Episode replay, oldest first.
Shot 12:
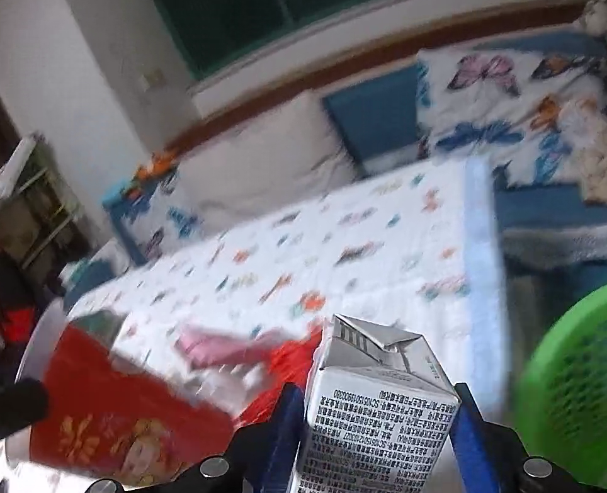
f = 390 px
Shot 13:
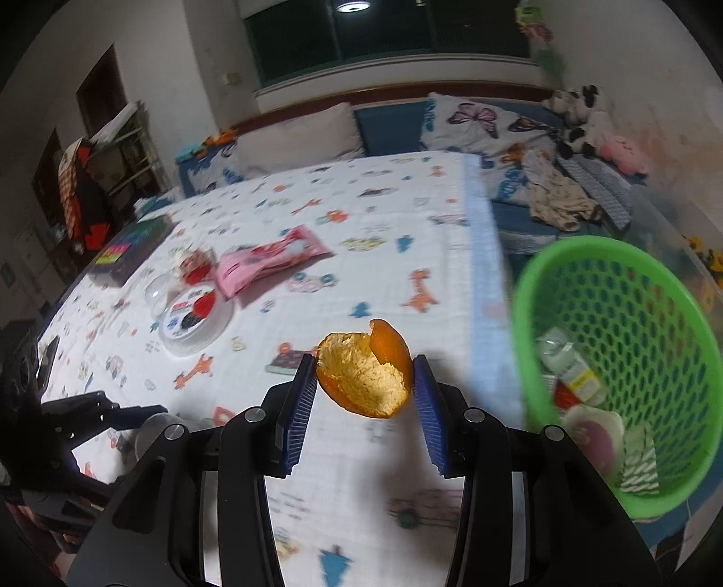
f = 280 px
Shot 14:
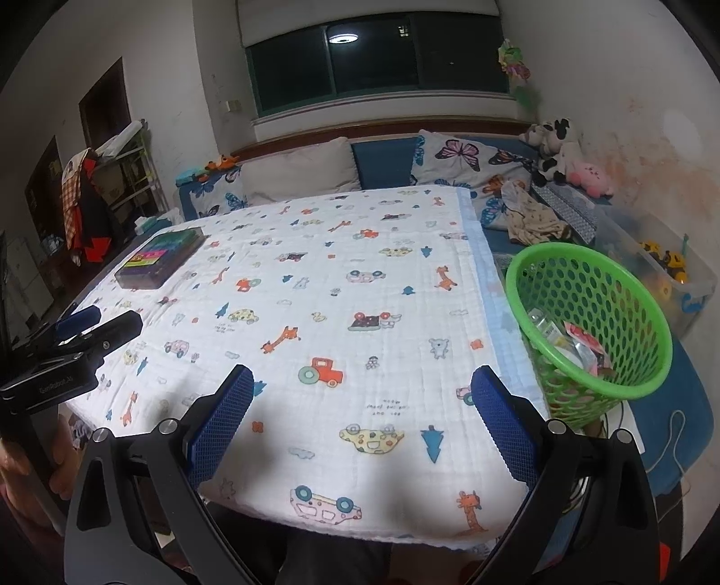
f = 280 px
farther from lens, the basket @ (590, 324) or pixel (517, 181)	Pixel (517, 181)
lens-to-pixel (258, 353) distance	0.290 m
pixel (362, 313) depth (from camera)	0.321 m
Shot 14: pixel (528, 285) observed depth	0.369 m
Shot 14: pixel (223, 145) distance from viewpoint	1.524 m
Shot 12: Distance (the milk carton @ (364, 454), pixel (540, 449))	0.161 m
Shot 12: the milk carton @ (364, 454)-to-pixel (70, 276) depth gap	1.562 m
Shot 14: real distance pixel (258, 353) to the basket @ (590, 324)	0.520 m
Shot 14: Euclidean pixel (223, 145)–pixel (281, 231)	1.507 m
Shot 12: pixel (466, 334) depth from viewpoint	0.283 m
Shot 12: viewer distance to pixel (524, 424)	0.185 m
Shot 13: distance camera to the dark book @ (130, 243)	0.430 m
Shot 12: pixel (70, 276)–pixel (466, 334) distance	1.888 m
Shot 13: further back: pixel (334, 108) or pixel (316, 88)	Pixel (316, 88)
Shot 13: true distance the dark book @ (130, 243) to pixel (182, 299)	0.351 m
